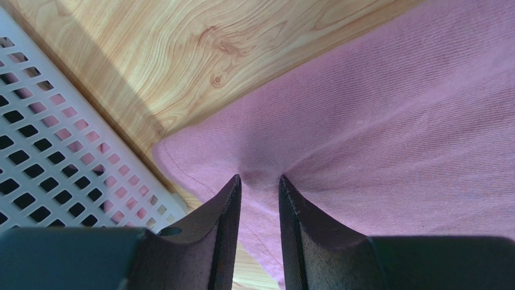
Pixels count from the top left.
The white basket located at (x=48, y=163), left of the hand or right of it?
Answer: Left.
After going 2 centimetres forward, am I still short of the white basket located at (x=48, y=163)? True or false?
Answer: False.
